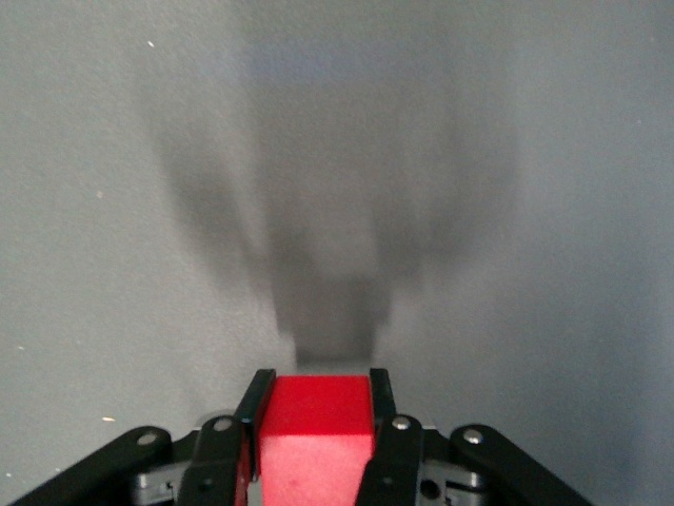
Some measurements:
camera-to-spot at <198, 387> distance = 19.0 centimetres
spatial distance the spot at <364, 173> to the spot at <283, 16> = 6.5 centimetres
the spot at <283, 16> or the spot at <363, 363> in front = the spot at <283, 16>
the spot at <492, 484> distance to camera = 9.4 centimetres
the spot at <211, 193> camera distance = 16.5 centimetres
